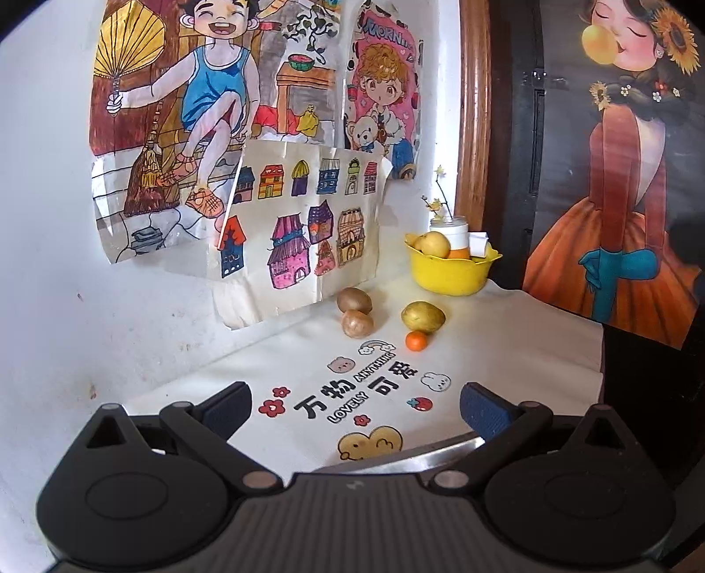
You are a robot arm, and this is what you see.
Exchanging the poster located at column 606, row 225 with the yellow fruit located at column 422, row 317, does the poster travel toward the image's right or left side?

left

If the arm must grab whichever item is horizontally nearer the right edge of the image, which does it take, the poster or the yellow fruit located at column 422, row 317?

the poster

